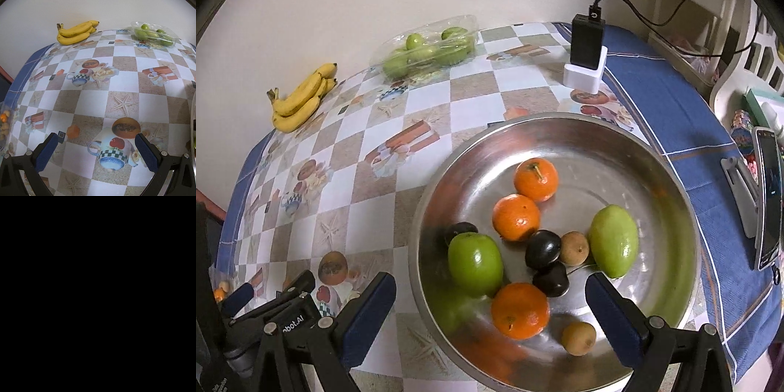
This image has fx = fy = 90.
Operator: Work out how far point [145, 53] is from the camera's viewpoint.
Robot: 23.9 cm
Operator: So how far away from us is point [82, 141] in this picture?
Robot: 16.0 cm
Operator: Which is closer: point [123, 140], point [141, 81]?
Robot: Point [123, 140]
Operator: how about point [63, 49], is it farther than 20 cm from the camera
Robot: Yes
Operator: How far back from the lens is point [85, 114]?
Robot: 18.9 cm
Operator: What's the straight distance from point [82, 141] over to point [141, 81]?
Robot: 18.1 cm
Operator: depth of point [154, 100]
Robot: 16.6 cm
